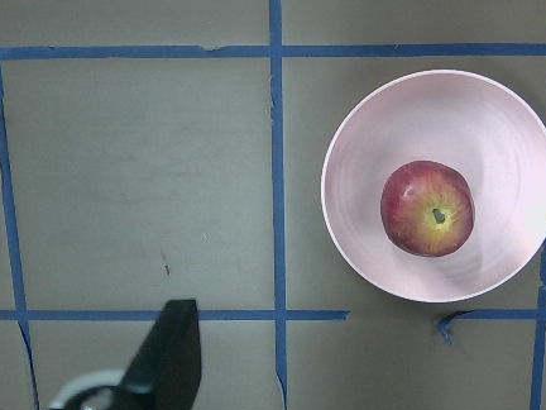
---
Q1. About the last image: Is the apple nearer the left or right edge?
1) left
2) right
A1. 2) right

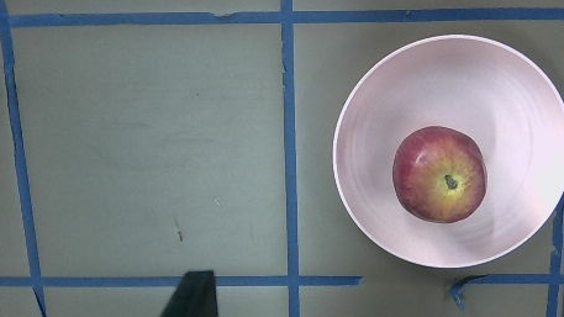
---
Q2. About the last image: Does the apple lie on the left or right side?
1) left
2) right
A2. 2) right

